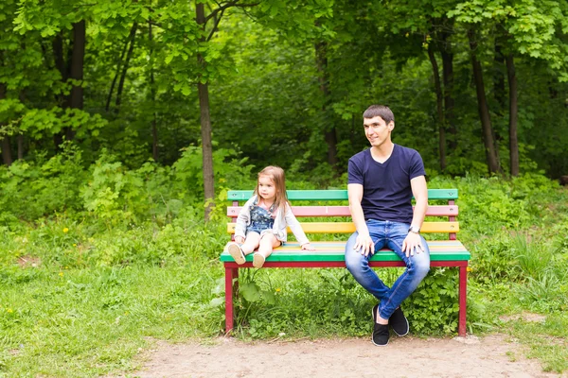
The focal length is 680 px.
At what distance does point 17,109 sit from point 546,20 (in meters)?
7.31

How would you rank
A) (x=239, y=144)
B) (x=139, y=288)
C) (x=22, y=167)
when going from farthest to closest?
1. (x=239, y=144)
2. (x=22, y=167)
3. (x=139, y=288)

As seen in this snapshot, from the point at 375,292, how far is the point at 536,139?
29.9 feet

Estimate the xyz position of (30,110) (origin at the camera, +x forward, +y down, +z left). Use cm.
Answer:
(1054, -123, 395)

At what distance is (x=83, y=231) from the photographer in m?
7.75

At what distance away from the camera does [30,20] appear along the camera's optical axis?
293 inches

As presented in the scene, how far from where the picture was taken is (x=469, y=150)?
1225 cm

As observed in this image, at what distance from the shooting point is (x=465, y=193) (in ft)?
28.2

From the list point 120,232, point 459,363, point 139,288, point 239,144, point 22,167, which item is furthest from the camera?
point 239,144

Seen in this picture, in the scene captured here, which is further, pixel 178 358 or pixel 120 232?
pixel 120 232

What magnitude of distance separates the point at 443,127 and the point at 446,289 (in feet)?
24.8

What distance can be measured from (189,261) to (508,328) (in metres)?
3.15

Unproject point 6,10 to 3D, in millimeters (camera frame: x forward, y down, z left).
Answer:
(9180, -2422, 3771)

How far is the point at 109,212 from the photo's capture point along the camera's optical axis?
26.2 feet

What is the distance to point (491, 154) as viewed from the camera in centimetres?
1104

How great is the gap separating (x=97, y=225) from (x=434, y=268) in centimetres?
451

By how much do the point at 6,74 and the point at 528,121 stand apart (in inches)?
342

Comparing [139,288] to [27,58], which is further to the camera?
[27,58]

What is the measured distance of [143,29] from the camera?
1226 centimetres

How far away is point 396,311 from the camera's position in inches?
187

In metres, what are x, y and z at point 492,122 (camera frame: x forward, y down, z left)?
(12.12, -1.20, -3.74)

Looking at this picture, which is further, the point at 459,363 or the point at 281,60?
the point at 281,60

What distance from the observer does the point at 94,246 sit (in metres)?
7.23
